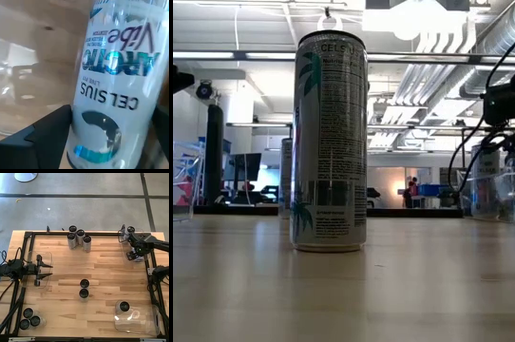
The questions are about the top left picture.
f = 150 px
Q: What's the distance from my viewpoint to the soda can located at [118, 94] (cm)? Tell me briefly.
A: About 7.7 centimeters.
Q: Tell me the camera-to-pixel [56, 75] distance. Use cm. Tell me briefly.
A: I'd say 12.6 centimeters.
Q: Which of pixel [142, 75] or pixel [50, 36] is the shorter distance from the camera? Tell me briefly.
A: Pixel [142, 75] is nearer.
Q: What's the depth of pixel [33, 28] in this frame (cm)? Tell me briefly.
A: Approximately 11.4 centimeters.
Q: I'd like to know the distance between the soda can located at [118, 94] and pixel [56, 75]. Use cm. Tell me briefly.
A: About 6.4 centimeters, straight-line.
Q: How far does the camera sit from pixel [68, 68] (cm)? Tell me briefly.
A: Roughly 12.5 centimeters from the viewpoint.
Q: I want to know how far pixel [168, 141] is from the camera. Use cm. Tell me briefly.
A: Looks like 7.9 centimeters.
